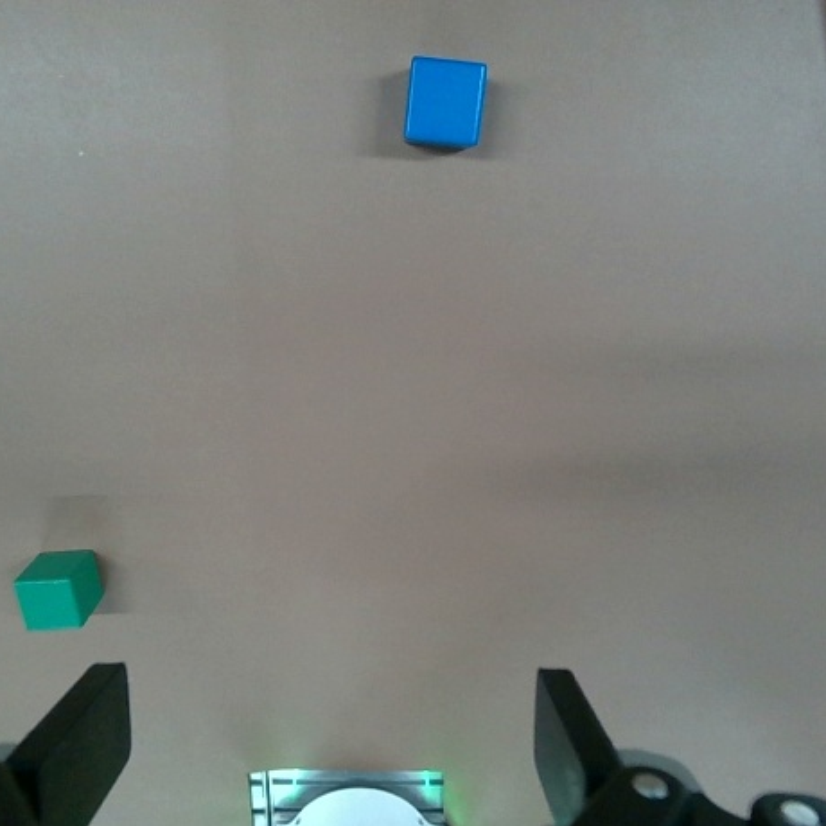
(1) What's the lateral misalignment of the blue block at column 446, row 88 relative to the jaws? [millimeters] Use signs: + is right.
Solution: 53
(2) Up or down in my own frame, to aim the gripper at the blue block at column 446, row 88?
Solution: up
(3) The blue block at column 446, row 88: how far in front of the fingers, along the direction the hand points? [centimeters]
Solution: 31.5
